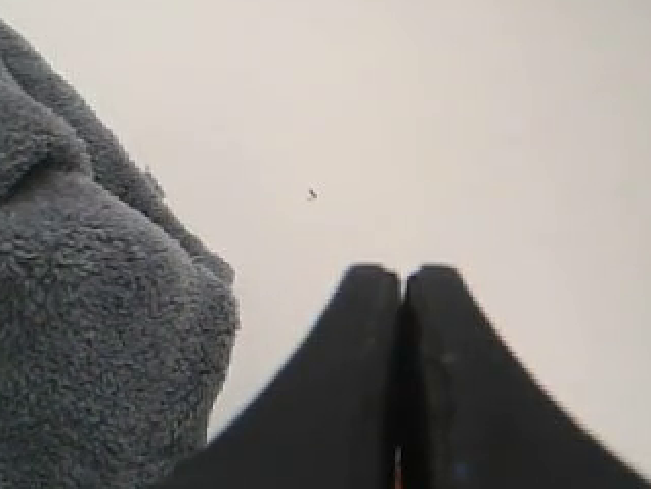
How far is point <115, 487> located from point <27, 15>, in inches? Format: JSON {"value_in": 14.7}
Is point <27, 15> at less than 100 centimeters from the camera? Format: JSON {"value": true}
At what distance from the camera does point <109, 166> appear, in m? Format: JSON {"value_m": 0.382}
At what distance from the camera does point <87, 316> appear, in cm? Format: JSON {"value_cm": 27.8}
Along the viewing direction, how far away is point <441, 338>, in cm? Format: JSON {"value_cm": 9.8}
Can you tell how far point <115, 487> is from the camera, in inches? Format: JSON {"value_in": 10.8}
